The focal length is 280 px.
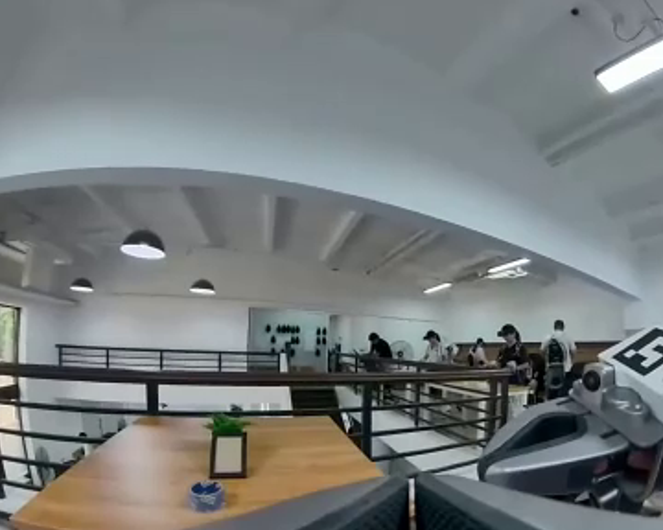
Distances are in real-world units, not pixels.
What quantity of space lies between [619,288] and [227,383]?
178.27 inches

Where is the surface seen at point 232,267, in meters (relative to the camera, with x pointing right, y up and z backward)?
(-2.079, -0.014, -6.086)

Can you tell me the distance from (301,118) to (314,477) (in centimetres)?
209.5

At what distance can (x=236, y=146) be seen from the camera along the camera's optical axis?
180.8cm

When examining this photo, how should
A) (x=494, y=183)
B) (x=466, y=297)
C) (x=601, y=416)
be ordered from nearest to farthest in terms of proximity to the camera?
(x=601, y=416) < (x=494, y=183) < (x=466, y=297)

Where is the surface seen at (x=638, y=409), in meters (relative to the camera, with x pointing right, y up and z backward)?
(0.207, -0.088, -0.098)

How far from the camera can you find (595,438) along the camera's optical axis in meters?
0.108

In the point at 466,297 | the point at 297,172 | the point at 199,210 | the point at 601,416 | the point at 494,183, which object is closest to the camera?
the point at 601,416

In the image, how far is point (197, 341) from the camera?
19.044ft

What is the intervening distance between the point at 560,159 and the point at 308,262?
5.020 metres

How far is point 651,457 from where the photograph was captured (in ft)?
0.247

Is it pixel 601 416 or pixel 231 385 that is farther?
pixel 231 385

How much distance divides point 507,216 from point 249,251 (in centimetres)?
517.7

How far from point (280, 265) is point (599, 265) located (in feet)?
18.809

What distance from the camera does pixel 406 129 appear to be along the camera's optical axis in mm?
2184

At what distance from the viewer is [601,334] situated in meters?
3.044

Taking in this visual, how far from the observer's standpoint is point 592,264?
2.432 metres

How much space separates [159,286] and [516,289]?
7310 millimetres

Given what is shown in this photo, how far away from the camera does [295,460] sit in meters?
0.815

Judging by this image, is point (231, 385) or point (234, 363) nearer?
point (231, 385)

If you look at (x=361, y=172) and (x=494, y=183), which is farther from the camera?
(x=494, y=183)

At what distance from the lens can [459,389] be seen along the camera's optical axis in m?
2.455

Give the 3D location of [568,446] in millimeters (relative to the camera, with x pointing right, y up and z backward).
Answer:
(154, -115, -113)
